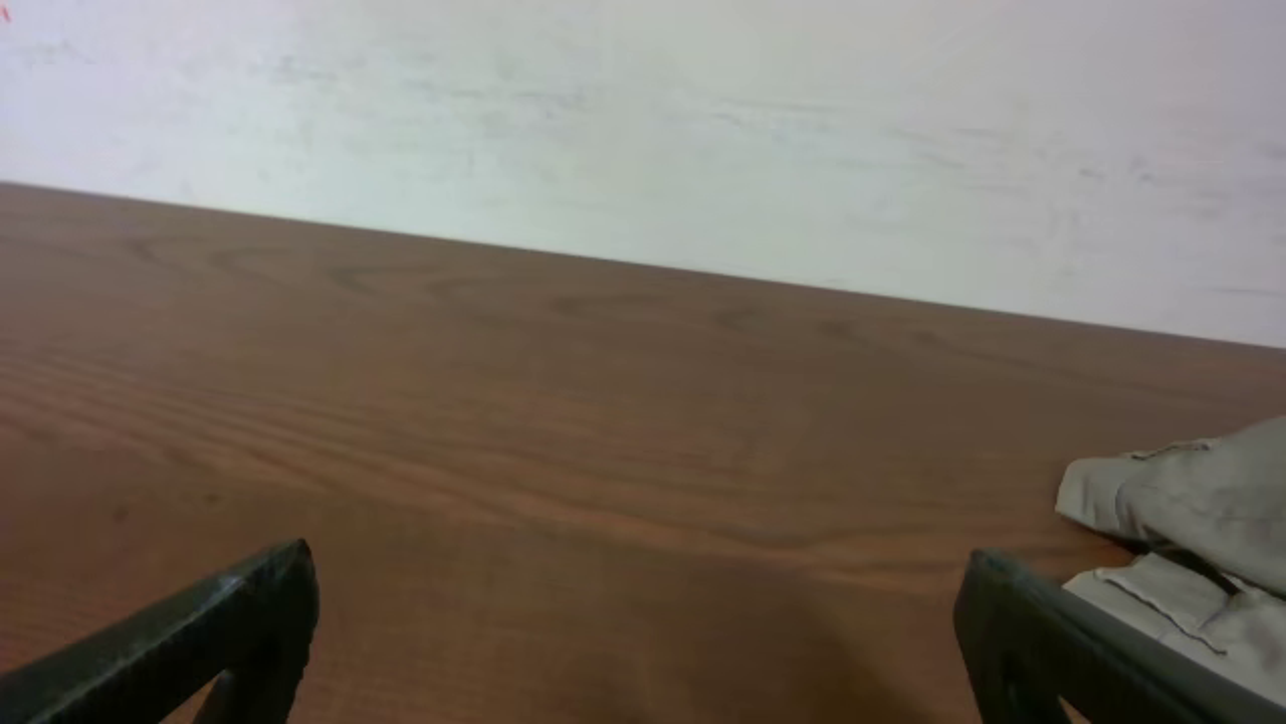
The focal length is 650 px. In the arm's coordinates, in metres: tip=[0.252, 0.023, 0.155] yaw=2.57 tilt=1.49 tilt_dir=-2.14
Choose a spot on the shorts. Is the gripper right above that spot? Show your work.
Shorts: pixel (1206, 503)
Going straight down, the gripper lands: below the picture
Error right in the picture ≈ 0.281 m
Error up in the picture ≈ 0.179 m
Picture right, in the arm's axes = (cos(yaw), sin(yaw)) = (cos(2.57), sin(2.57)) = (-0.841, 0.541)
Picture up, in the arm's axes = (-sin(yaw), cos(yaw)) = (-0.541, -0.841)
Move = error right · picture right + error up · picture up = 0.281 · (-0.841, 0.541) + 0.179 · (-0.541, -0.841) = (-0.333, 0.001) m
Goal = tip + move = (0.252, 0.023) + (-0.333, 0.001) = (-0.081, 0.024) m
Length of the move = √((-0.333)² + 0.001²) = 0.333 m
Lined up (within 0.02 m)? 0.333 ≥ 0.02, so no
